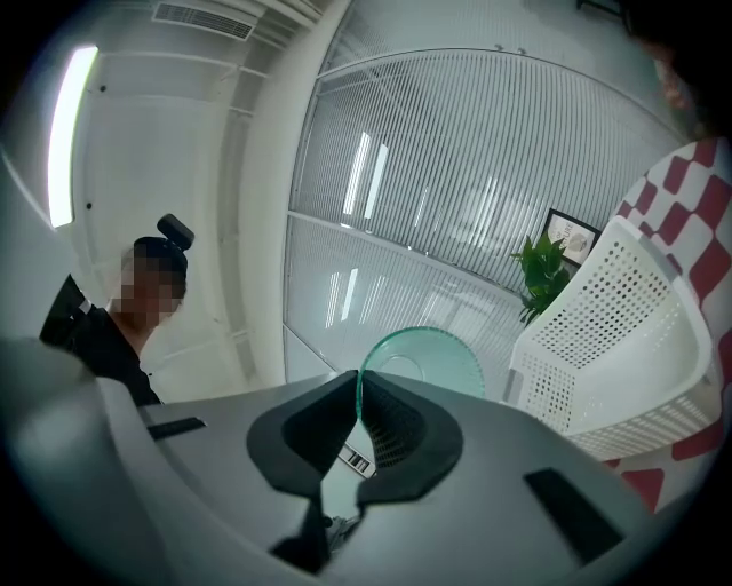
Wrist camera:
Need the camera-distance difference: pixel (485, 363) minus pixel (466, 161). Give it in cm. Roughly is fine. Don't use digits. Thirteen centimetres.
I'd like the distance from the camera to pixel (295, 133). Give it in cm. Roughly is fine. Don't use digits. One hundred two centimetres.
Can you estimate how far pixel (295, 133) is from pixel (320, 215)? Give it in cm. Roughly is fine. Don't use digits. Seventy-five centimetres.
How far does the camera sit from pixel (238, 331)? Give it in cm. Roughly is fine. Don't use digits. Two hundred forty centimetres.
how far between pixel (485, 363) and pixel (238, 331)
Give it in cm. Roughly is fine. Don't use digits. Three hundred fourteen centimetres.
